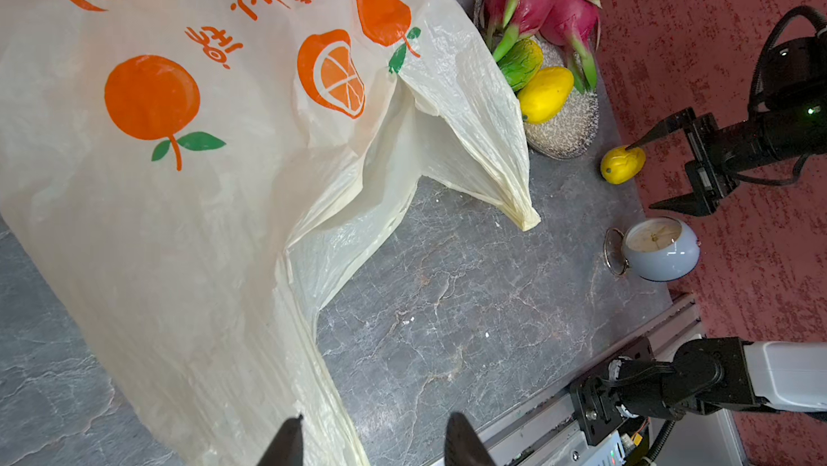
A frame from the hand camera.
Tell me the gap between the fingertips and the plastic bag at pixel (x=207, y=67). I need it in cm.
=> 17.6 cm
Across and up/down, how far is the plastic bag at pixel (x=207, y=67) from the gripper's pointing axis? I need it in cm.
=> 8.4 cm left and 6.5 cm up
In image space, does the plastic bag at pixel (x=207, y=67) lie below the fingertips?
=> no
